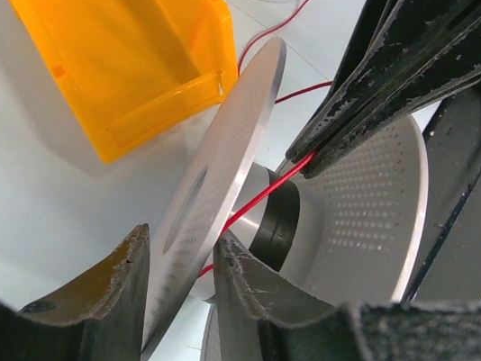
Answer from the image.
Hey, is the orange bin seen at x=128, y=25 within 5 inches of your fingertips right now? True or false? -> False.
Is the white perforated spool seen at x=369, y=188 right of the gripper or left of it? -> Right.
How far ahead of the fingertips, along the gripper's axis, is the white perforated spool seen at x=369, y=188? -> 1.1 inches.
